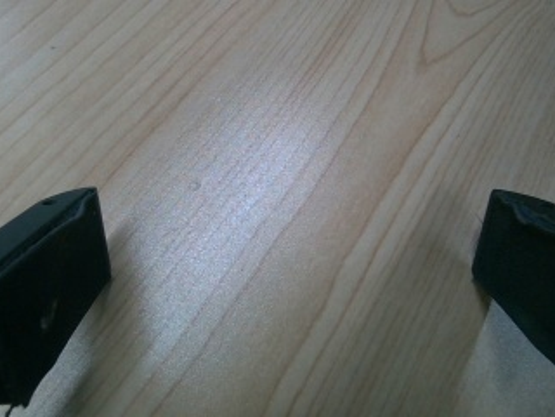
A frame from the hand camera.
What's the camera's distance to pixel (28, 66) in millimeters? Just the number.
Answer:
119
Find which of pixel (124, 176) and pixel (2, 242) lies farther from the camera.
Answer:
pixel (124, 176)
What's the depth to pixel (278, 193) in millimeters? Just the number.
Answer:
106
Checking: how far is pixel (97, 221) from my camera right now in millimeters? Just the number.
Answer:
80
Does pixel (94, 348) sit beyond the 60 mm mark from the camera?
Answer:
Yes
the depth at pixel (483, 297) in millimeters? Just the number.
Answer:
97
